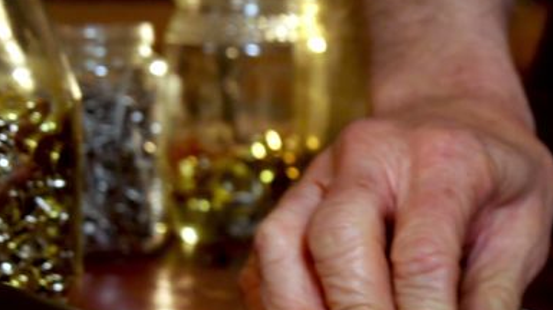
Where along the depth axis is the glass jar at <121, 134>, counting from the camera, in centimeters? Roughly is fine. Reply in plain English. From where the picture was taken, the glass jar at <121, 134> is about 140 centimeters away.
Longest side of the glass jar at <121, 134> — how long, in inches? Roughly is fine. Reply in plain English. The longest measurement of the glass jar at <121, 134> is around 5 inches.
